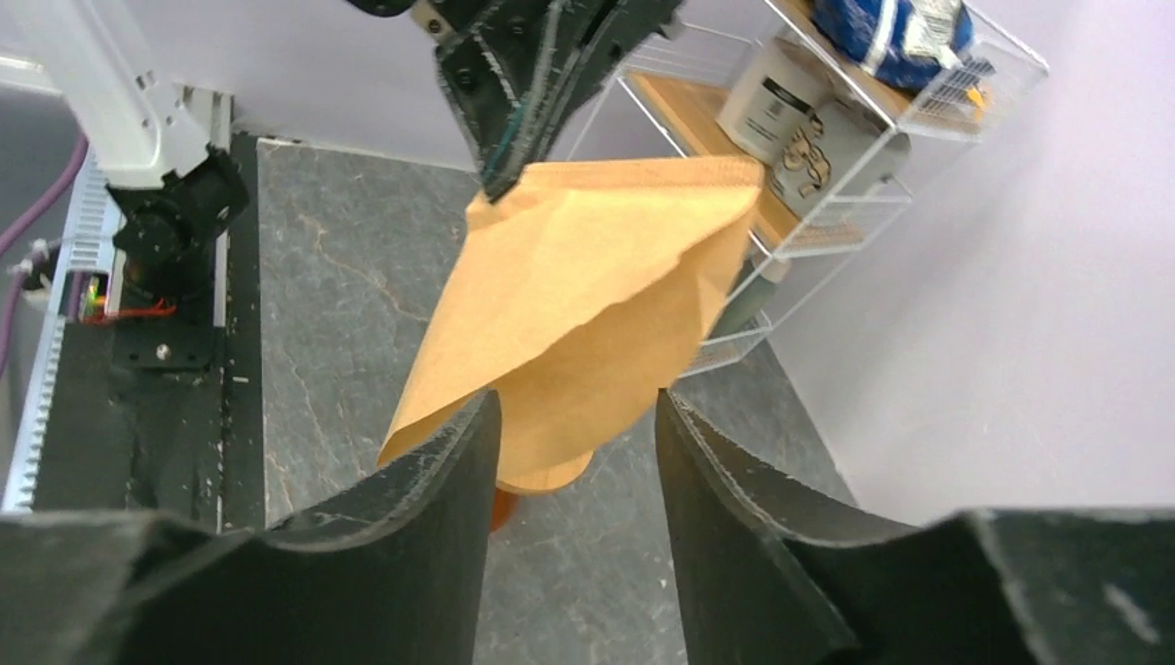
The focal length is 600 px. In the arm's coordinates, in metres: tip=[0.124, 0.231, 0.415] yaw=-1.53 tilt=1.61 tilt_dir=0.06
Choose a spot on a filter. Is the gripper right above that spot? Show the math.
Filter: pixel (582, 305)
Going straight down, the gripper lands: below the picture
Error right in the picture: about -0.002 m
Error up in the picture: about 0.026 m
Picture right, in the arm's axes = (cos(yaw), sin(yaw)) = (cos(-1.53), sin(-1.53)) = (0.041, -0.999)
Picture up, in the arm's axes = (-sin(yaw), cos(yaw)) = (0.999, 0.041)
Move = error right * picture right + error up * picture up = -0.002 * (0.041, -0.999) + 0.026 * (0.999, 0.041) = (0.026, 0.003) m
Target = tip + move = (0.124, 0.231) + (0.026, 0.003) = (0.150, 0.234) m
Distance to move = sqrt(0.026^2 + 0.003^2) = 0.026 m
Lined up (within 0.02 m)? 0.026 >= 0.02, so no
